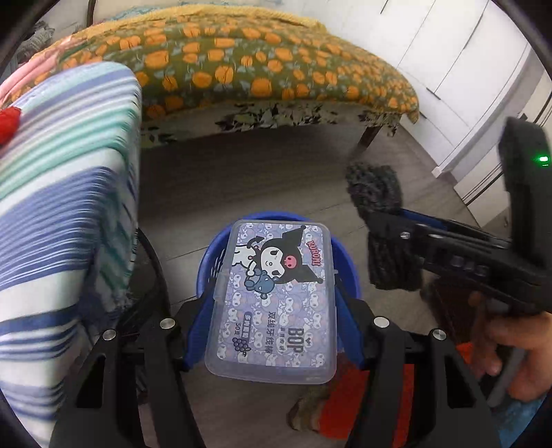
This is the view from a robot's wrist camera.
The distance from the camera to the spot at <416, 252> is one hundred seven millimetres.
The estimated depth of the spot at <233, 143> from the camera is seven hundred seventy-two millimetres.
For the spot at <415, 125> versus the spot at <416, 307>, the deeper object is the spot at <415, 125>.
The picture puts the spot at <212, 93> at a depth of three hundred fifty millimetres.
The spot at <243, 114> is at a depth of five hundred thirty-four millimetres.
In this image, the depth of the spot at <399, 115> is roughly eight hundred twenty-four millimetres.
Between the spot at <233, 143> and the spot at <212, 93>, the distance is four hundred twenty-eight millimetres.
